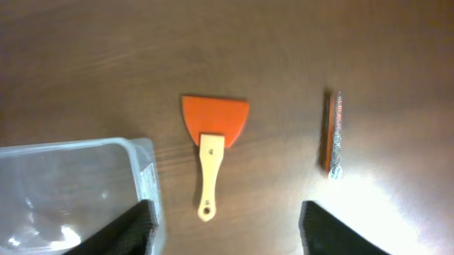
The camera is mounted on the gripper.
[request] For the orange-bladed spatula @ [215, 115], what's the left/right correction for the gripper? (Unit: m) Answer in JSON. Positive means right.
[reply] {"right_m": -0.016}
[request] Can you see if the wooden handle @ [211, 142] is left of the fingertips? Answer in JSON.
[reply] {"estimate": true}
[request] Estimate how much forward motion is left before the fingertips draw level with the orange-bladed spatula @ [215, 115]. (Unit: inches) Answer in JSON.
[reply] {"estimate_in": 9.6}
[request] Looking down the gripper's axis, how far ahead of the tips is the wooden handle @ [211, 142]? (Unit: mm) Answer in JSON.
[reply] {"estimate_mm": 227}
